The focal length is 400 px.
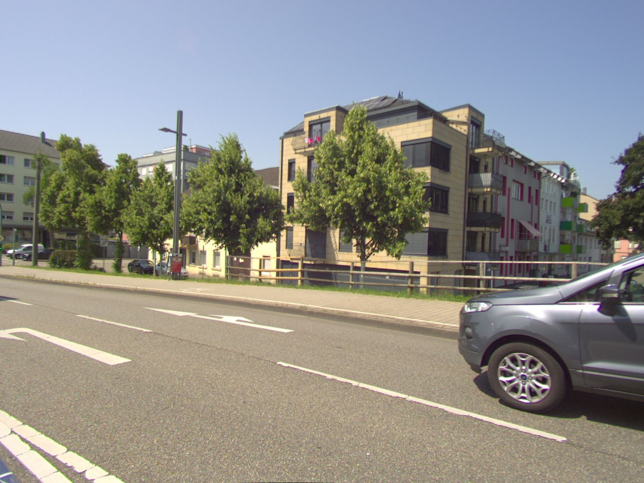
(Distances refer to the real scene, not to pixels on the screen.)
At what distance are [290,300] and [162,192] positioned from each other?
16.7 meters

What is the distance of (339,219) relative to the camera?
1398 cm

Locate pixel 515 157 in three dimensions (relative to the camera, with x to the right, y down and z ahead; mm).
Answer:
(16932, -7182, 36756)

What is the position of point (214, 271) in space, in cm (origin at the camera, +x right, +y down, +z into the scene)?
(-1046, 288, 3844)

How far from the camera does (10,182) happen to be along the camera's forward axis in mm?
60057

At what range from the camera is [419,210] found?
45.6ft

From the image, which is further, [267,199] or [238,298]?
[267,199]

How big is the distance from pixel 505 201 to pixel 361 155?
24320mm

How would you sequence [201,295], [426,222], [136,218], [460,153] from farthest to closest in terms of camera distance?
[460,153]
[136,218]
[426,222]
[201,295]

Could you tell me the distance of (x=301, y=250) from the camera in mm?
31400

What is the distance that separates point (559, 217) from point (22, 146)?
262ft

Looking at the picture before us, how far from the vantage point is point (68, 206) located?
31.9 metres

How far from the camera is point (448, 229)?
26952 mm

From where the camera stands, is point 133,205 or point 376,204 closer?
point 376,204

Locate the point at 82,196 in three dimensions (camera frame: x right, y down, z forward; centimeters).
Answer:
(-1995, -367, 3195)

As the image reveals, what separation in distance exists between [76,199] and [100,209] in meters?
6.02

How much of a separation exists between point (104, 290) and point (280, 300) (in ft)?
28.2

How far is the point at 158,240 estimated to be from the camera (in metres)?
25.0

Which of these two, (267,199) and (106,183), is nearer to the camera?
(267,199)

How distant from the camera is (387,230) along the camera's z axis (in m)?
13.9

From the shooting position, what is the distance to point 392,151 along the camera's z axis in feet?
49.2

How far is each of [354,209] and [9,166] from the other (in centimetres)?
6901

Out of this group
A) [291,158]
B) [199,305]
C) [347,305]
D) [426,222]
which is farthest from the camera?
[291,158]
